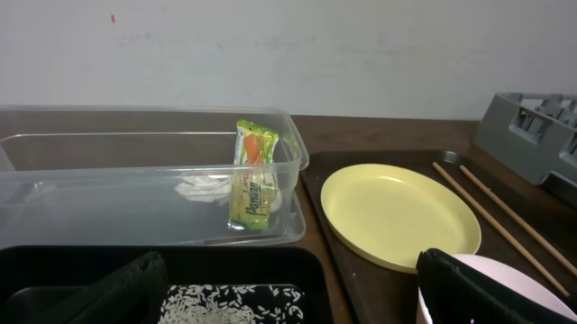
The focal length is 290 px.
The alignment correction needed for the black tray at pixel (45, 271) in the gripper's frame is 202 mm left and 114 mm down.
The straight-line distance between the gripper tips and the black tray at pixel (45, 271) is 254 mm.
